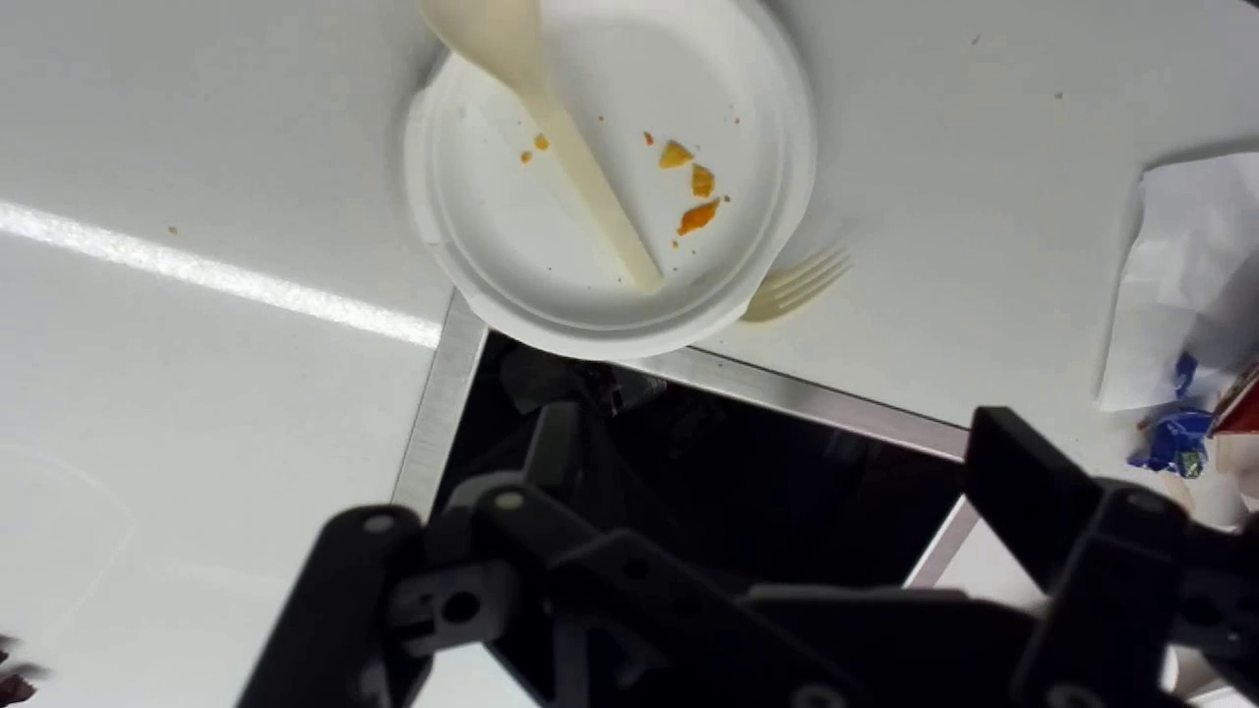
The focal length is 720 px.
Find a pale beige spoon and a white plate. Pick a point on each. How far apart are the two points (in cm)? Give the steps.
Pale beige spoon: at (487, 30), depth ≈ 23.2 cm
White plate: at (671, 67), depth ≈ 26.1 cm
Difference across the image ≈ 6.1 cm
Depth difference = 26.1 - 23.2 = 2.9 cm
Straight-line distance = sqrt(difference across the image^2 + depth difference^2) = sqrt(6.1^2 + 2.9^2) = 6.8 cm
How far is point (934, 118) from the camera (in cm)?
28.3
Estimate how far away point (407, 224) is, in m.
0.273
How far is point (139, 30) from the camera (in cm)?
23.4
